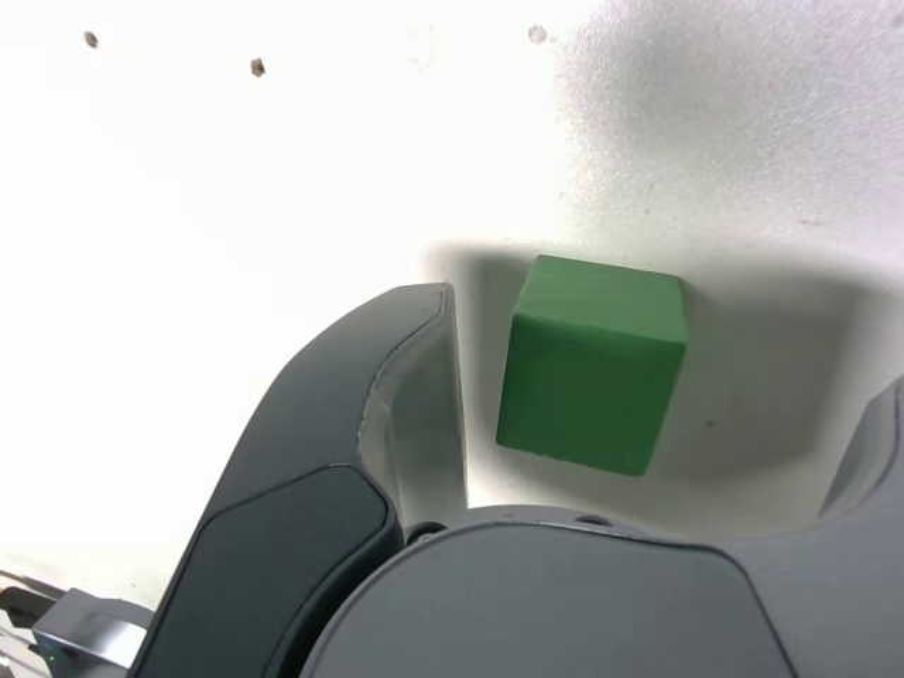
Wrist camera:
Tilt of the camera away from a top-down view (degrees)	33 deg
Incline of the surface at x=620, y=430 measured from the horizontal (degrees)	1 deg
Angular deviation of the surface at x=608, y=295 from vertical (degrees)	1 deg
